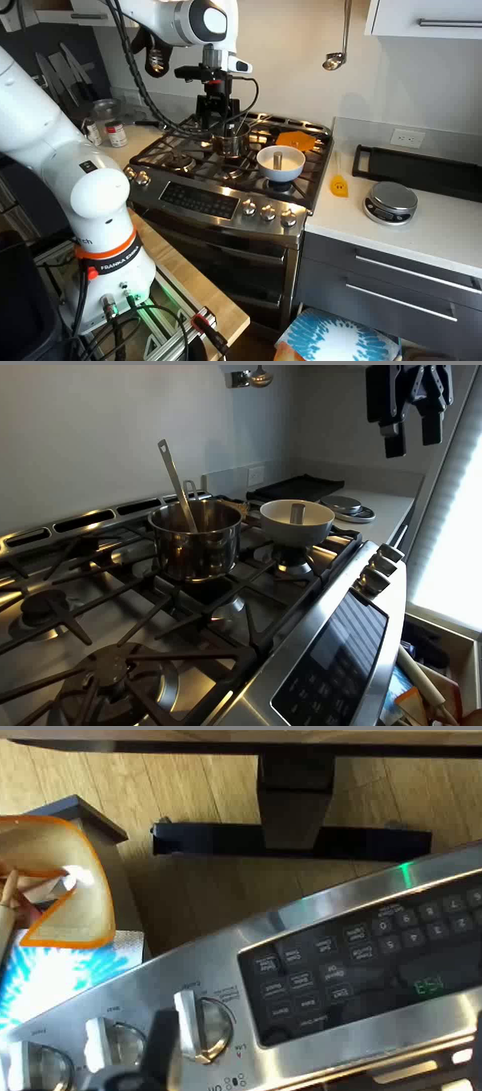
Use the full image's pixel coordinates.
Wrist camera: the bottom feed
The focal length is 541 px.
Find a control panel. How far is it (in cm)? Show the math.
Pixel: (439, 948)
Endpoints: (424, 890), (454, 992)
Span in pixels = √((454 - 424)² + (992 - 890)²) = 106 px
Actual span ≈ 8.7 cm
Distance = focal length · actual span / span in pixels = 541 · 8.7 / 106 = 44.4 cm
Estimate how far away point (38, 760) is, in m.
1.437
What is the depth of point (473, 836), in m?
1.300
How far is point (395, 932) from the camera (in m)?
0.437
